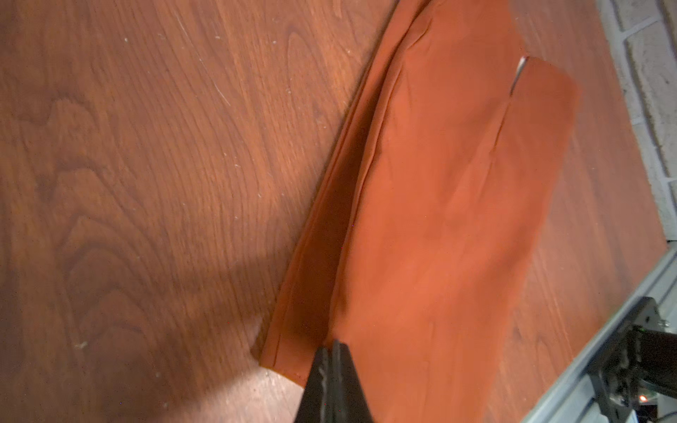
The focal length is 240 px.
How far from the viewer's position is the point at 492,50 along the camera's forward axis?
245 millimetres

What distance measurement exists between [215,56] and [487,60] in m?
0.25

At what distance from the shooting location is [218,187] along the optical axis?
0.453ft

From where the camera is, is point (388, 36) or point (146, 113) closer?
point (146, 113)

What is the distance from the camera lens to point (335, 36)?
0.18 metres

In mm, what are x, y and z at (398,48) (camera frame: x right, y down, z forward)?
(54, -130, 195)

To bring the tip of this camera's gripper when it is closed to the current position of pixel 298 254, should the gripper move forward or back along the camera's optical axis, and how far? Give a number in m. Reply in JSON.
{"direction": "forward", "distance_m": 0.054}

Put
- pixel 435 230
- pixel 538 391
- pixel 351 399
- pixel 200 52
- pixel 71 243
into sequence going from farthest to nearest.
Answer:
pixel 538 391 → pixel 435 230 → pixel 200 52 → pixel 71 243 → pixel 351 399

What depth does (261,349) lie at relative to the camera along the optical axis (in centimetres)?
13.6

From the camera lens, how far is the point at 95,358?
0.11 m

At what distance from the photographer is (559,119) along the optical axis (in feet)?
0.98

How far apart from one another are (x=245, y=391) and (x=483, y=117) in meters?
0.28

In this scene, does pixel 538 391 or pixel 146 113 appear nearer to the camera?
pixel 146 113

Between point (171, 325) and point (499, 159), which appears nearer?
point (171, 325)

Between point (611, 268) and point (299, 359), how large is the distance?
0.43 meters

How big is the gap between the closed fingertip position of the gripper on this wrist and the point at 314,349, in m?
0.05

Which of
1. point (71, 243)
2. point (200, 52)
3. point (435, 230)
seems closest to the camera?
point (71, 243)

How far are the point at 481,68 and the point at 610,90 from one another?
0.36 meters

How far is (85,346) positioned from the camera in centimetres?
10.8

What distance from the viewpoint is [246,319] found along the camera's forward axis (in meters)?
0.14

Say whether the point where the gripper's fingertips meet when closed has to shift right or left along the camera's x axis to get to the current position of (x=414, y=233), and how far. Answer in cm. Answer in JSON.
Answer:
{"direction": "right", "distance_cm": 5.8}

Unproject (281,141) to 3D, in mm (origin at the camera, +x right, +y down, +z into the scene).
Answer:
(-34, -46, 157)

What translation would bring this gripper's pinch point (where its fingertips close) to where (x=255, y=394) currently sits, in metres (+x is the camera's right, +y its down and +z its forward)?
(-0.044, 0.042, 0.037)

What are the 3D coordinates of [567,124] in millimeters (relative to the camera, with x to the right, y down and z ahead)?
(302, -112, 306)

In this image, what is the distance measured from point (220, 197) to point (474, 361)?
0.22 m

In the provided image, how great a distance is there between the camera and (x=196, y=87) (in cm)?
14.1

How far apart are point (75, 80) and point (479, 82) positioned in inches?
11.70
